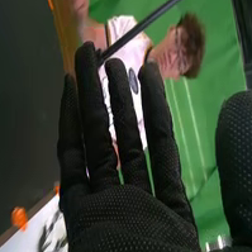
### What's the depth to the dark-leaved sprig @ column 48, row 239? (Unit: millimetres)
236

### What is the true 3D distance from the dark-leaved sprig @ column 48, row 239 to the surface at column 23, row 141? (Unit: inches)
4.0

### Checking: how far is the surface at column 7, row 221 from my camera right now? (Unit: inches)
7.2

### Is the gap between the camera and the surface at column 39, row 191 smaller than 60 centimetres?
Yes.

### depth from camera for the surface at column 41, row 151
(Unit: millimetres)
258

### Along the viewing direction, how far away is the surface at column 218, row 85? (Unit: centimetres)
140.2

